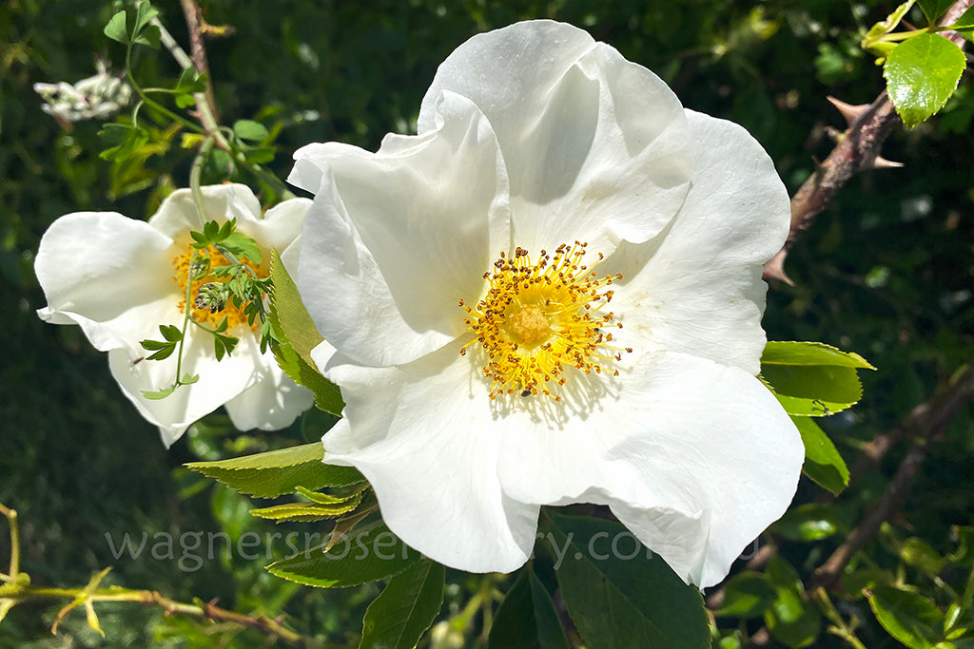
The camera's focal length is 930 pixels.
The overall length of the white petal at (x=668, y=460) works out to 2 inches.
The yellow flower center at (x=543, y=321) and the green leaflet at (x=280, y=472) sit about 2 inches from each other.
